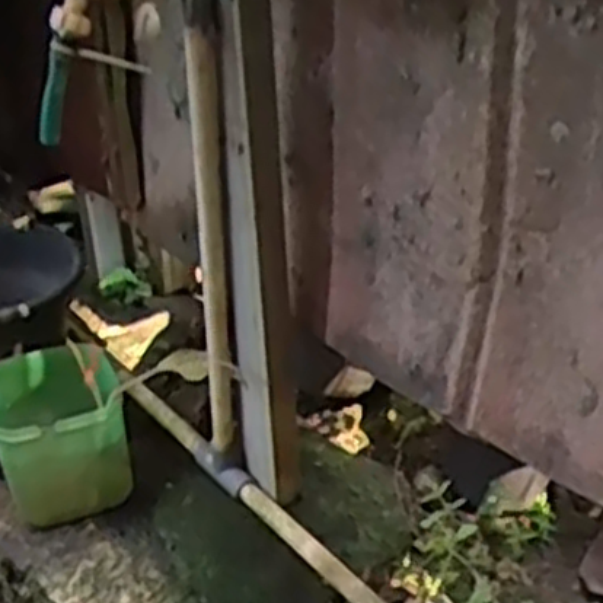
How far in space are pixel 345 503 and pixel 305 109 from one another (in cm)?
41.0

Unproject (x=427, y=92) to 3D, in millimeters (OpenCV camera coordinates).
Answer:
(98, -162, 835)

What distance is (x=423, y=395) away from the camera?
925 millimetres

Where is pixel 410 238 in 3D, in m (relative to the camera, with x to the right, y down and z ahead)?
(0.092, -0.053, 0.902)

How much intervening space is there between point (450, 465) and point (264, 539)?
0.696ft

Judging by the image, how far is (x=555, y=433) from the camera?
824mm

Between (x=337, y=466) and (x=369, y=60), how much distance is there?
461 mm

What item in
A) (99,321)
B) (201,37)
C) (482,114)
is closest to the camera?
(482,114)

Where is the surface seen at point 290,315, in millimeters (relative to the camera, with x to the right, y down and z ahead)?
(-10, 13, 1003)

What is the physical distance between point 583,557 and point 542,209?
1.447ft

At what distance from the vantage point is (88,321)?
1407 millimetres

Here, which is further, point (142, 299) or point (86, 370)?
point (142, 299)

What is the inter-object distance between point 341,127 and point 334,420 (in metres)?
0.425

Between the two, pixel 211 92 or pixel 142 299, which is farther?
pixel 142 299

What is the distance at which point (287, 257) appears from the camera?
971 millimetres

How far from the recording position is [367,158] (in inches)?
35.75

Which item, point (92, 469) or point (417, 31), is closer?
point (417, 31)

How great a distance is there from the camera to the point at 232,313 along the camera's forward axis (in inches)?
39.36

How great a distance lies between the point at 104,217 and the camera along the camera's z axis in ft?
4.563

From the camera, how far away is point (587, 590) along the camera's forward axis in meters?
1.027

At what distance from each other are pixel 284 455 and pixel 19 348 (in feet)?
1.079

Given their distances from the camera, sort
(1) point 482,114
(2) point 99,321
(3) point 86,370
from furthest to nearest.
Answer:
(2) point 99,321
(3) point 86,370
(1) point 482,114

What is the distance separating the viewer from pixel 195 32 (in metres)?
0.868
